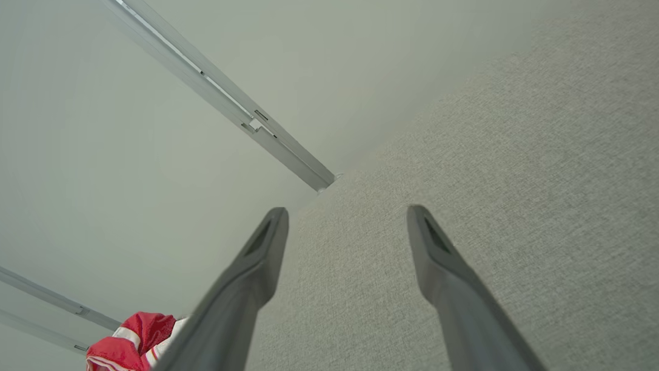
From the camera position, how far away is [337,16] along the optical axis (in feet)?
2.014

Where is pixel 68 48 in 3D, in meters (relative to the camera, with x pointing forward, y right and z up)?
(0.640, -0.563, 0.296)

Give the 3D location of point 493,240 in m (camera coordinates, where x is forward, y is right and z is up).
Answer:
(0.205, 0.114, -0.039)

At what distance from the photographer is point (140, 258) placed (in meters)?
0.976

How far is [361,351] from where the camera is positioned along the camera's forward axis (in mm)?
225

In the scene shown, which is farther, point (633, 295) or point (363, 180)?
point (363, 180)

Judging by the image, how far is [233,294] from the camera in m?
0.072

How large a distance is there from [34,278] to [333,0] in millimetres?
1329

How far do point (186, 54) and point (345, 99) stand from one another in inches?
14.16

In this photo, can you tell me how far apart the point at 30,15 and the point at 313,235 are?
75.9cm

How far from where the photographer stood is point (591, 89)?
22.8cm

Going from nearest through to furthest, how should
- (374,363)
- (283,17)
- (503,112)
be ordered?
(374,363)
(503,112)
(283,17)

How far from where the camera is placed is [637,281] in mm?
138

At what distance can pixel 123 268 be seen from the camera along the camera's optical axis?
100.0cm

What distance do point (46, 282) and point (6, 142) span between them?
0.562 meters

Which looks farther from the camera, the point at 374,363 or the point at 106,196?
the point at 106,196

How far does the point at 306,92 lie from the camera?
698 millimetres

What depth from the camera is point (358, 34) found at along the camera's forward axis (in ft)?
2.074

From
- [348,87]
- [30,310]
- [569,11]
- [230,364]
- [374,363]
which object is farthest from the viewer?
[30,310]

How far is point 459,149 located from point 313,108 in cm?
47.6

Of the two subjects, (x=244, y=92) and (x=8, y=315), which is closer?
(x=244, y=92)

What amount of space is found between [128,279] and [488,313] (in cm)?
124.7

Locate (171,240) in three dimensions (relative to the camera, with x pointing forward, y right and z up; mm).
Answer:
(936, -495, -174)
